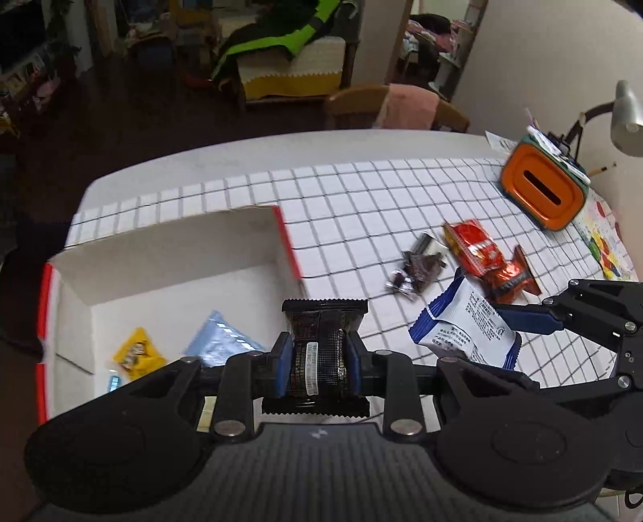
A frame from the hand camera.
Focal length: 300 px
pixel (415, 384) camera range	7.7 centimeters
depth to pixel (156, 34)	196.0 centimeters
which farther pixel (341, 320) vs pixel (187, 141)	Pixel (187, 141)
